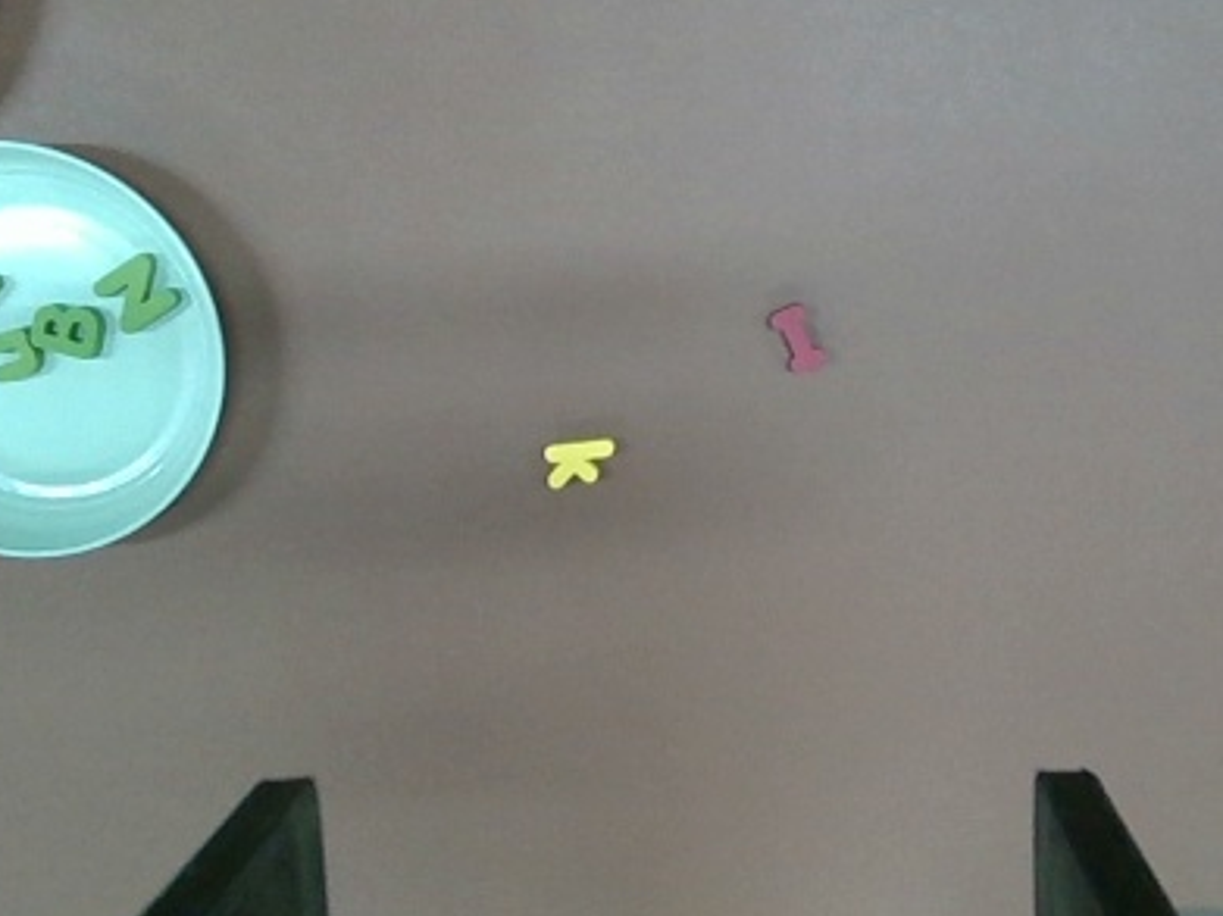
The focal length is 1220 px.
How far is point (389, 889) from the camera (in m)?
0.645
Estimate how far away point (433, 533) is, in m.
0.609
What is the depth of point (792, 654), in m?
0.622
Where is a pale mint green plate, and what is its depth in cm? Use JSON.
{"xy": [54, 464], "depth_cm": 59.7}
